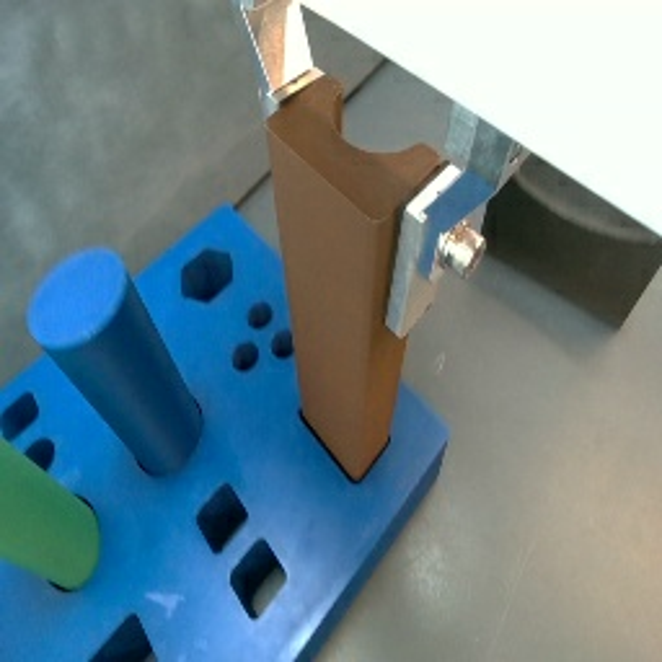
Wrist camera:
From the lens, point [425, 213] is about 108 mm away.
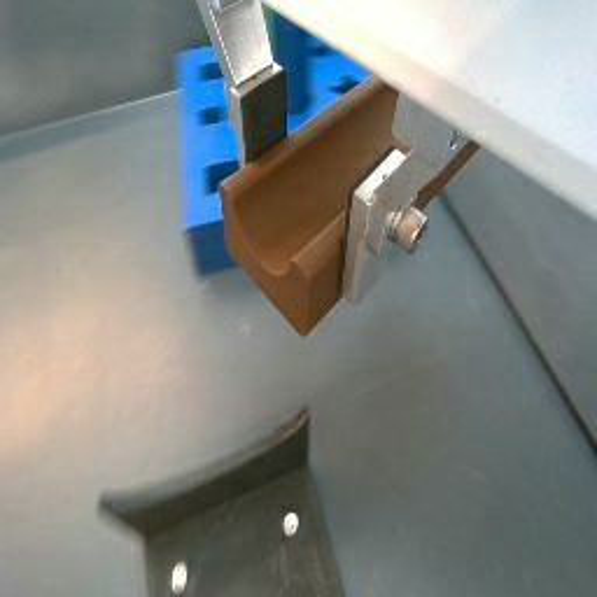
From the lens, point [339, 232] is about 127 mm away.
